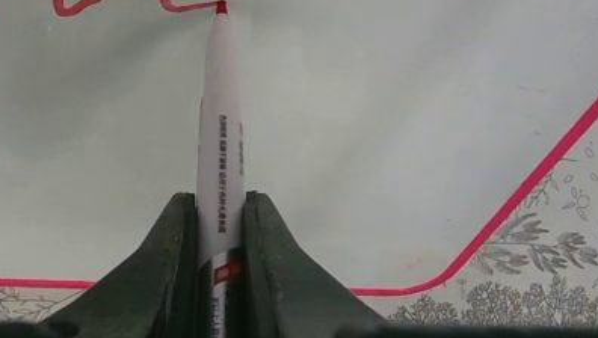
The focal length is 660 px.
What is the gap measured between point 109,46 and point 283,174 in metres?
0.09

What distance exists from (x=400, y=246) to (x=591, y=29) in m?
0.13

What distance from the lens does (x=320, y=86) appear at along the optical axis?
0.21 m

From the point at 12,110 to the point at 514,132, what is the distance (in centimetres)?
17.3

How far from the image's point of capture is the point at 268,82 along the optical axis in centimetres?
20.3

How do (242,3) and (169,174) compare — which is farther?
(169,174)

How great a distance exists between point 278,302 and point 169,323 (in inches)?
0.58

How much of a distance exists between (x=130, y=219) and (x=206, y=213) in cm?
13.5

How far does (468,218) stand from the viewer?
0.29m

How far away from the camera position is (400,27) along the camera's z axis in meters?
0.19

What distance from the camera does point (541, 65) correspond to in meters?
0.22

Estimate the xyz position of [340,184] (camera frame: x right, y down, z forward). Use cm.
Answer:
(1.5, 0.6, 25.4)

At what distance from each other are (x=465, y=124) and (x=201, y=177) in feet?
0.41

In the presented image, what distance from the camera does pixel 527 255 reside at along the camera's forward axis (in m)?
0.40

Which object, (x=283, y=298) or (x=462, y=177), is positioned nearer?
(x=283, y=298)

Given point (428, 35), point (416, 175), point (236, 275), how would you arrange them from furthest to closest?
point (416, 175) > point (428, 35) > point (236, 275)

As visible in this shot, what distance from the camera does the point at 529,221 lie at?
399 millimetres

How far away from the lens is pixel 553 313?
414 mm

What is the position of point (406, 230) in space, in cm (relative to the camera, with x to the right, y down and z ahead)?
(4.5, 2.6, 28.7)

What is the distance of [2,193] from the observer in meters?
0.23

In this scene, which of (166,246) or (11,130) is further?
(11,130)

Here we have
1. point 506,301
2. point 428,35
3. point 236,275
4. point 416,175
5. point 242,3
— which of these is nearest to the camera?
point 236,275

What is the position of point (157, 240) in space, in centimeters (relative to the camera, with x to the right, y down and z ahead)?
(-2.4, 1.2, 11.0)
